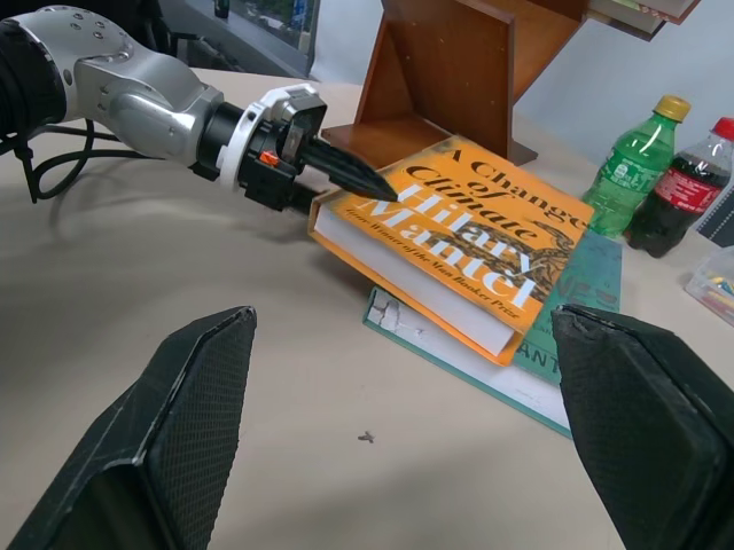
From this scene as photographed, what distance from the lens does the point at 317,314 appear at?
12.54 inches

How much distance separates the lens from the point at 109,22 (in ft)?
1.010

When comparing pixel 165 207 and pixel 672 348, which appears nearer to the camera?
pixel 672 348

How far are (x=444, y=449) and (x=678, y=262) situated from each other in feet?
1.435

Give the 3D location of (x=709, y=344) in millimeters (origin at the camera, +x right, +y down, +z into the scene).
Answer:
(323, 67, 417)

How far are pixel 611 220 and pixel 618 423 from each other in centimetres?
50.4

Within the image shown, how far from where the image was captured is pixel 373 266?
0.305 metres

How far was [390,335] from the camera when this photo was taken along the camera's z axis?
1.036ft

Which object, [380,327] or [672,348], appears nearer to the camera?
[672,348]

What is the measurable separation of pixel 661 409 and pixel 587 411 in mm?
22

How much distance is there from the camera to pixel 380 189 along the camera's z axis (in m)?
0.331

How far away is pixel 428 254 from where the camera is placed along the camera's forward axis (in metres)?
0.295

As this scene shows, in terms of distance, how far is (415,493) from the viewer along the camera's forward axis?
0.762 ft

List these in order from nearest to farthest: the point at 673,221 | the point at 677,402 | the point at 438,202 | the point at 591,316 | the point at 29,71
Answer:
the point at 677,402, the point at 591,316, the point at 29,71, the point at 438,202, the point at 673,221

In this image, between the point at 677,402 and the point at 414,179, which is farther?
the point at 414,179

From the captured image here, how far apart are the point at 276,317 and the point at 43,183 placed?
0.223m

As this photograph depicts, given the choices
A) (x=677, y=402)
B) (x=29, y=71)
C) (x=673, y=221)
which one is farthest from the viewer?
(x=673, y=221)

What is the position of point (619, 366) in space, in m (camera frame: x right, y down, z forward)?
(0.043, 0.015, 0.074)

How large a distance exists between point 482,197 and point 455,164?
5.6 centimetres

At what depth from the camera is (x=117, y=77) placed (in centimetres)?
28.7

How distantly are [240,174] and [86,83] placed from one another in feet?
0.361

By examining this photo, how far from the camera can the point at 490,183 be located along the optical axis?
0.405 metres

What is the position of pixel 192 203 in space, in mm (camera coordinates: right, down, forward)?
(-142, -59, 380)
